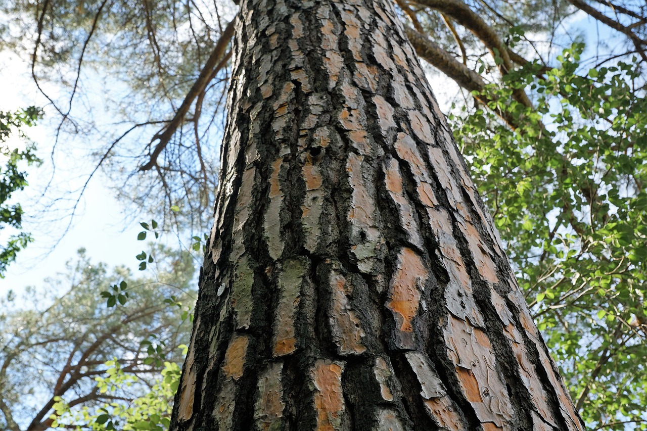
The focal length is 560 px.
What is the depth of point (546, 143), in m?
1.21
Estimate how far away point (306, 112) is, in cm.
58.9
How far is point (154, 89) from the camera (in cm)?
226.3
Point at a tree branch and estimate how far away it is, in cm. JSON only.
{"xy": [191, 96], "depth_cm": 193.8}
